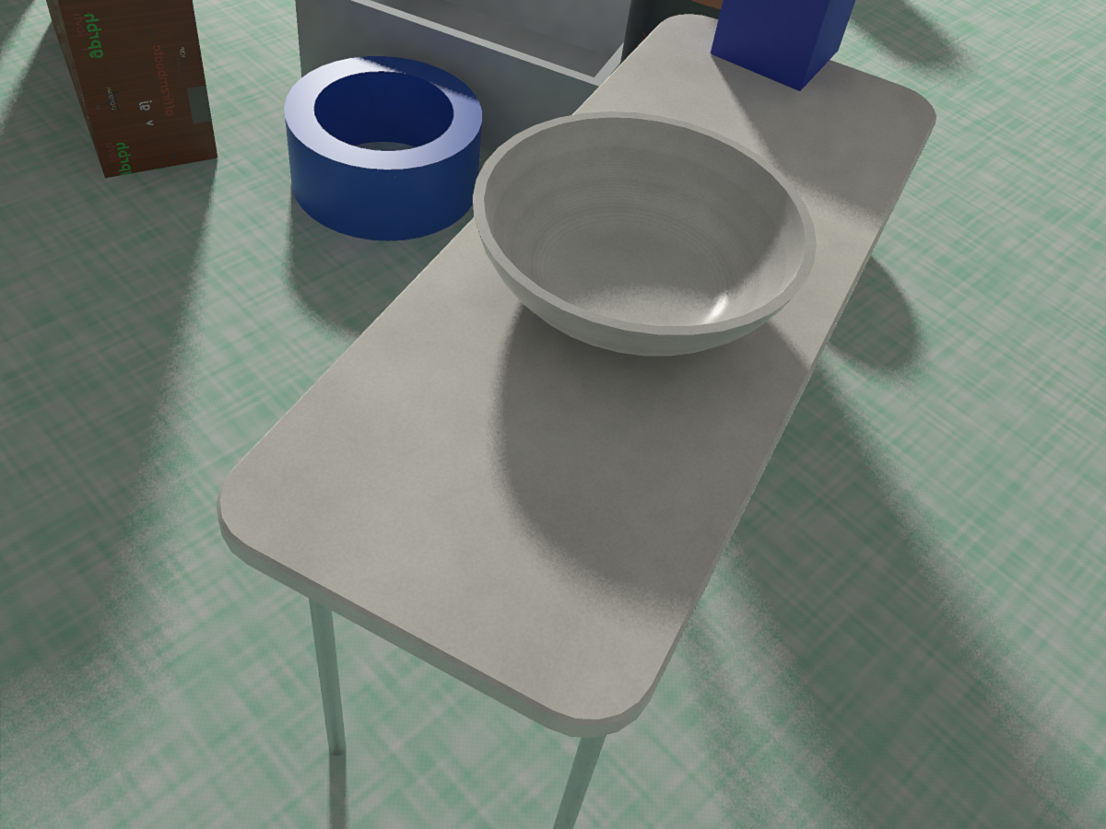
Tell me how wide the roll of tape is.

0.102 metres.

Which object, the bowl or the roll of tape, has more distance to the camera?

The roll of tape.

